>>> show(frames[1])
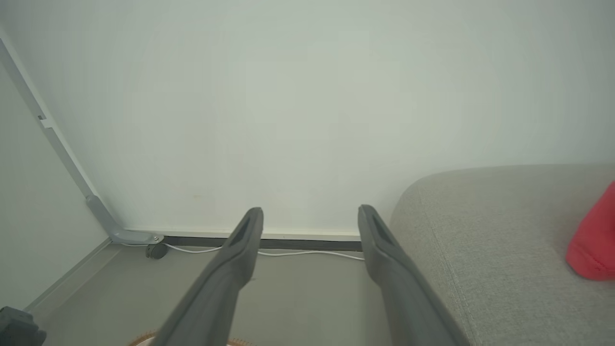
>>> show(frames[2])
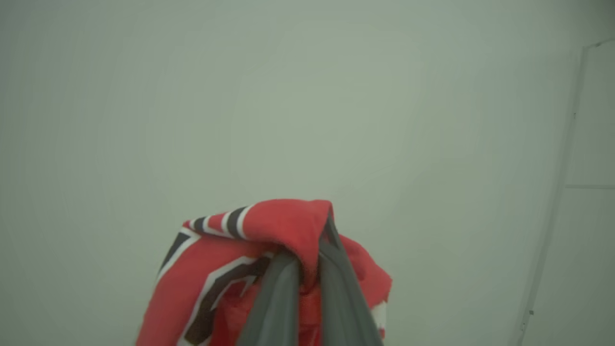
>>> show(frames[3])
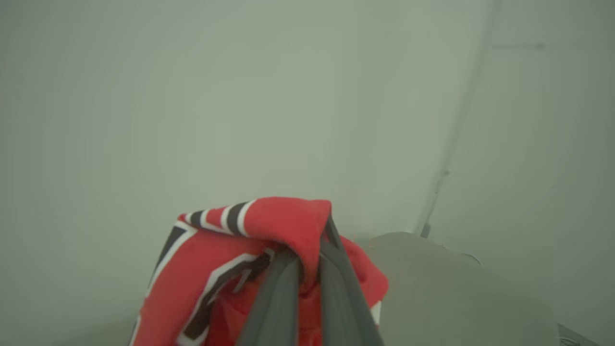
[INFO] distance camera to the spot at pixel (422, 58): 24in
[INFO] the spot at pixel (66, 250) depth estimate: 14in
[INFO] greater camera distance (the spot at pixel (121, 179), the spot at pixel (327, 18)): the spot at pixel (327, 18)
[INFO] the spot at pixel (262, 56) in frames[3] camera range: 15in
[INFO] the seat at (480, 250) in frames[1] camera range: 10in
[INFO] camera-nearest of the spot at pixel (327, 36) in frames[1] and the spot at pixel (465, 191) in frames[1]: the spot at pixel (465, 191) in frames[1]
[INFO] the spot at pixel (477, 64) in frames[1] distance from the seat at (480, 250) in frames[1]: 15in
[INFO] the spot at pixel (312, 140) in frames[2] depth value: 25in
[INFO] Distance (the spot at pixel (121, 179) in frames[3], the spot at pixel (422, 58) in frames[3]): 28in
